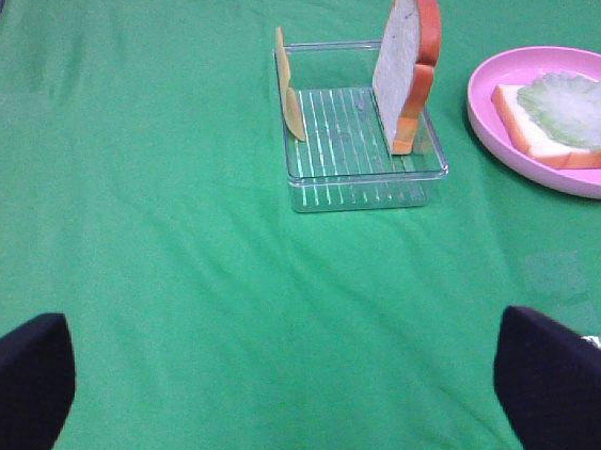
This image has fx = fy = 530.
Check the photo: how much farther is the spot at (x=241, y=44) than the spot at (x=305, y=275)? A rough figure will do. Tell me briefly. About 8 in further away.
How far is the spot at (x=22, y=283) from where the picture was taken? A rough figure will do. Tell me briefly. Around 16 in.
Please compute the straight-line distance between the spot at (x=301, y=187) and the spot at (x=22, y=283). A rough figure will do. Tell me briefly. They're about 9 in apart.
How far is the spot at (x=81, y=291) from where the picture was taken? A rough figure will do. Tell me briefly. Approximately 16 in.
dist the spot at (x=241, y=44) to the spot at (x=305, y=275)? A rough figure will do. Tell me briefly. Roughly 13 in in a straight line.
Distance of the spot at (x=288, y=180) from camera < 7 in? Nope
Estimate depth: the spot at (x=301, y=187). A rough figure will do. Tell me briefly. Roughly 17 in from the viewpoint.
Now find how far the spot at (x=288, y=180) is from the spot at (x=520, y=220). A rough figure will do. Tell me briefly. Straight line: 8 in.
